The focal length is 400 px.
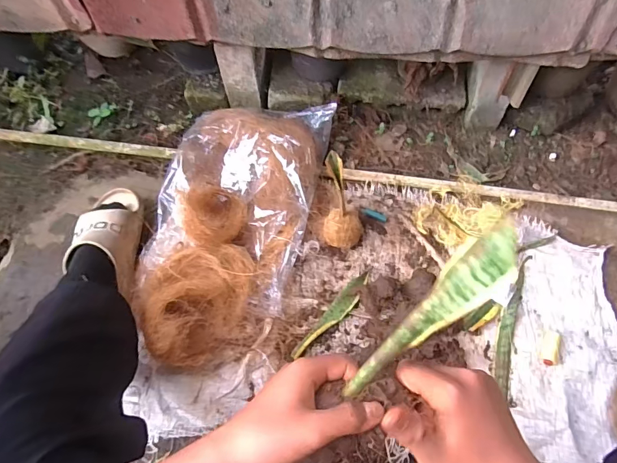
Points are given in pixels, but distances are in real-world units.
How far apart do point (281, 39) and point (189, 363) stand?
1.774 ft

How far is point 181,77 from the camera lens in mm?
1057

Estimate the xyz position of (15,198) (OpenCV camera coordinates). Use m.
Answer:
(-0.628, -0.070, 0.899)

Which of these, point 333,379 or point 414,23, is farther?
point 414,23

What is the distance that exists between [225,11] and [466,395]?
25.31 inches

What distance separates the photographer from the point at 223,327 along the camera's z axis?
0.722 metres

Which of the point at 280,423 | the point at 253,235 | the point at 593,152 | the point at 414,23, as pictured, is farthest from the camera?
the point at 593,152

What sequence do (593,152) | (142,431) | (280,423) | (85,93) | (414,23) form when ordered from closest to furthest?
(280,423) → (142,431) → (414,23) → (593,152) → (85,93)

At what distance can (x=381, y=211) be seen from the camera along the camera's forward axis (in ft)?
2.763

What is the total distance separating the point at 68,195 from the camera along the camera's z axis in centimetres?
87.9

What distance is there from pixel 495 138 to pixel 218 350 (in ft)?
2.432

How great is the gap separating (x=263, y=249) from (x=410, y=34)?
0.438 metres

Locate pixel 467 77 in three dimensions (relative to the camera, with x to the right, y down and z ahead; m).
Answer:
(0.359, -0.347, 0.892)

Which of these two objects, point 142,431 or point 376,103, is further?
point 376,103

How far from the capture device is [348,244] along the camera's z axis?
752 mm

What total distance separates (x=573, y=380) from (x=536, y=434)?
119 millimetres

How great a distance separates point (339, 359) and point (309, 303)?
403mm

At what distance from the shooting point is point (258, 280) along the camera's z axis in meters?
0.738

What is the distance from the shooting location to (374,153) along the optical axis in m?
0.900

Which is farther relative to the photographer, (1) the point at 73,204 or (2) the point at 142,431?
(1) the point at 73,204

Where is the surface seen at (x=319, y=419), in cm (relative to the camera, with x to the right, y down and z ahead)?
(0.9, 13.8, 29.8)

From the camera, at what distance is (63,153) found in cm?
94.1

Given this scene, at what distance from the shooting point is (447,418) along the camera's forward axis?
0.296 m
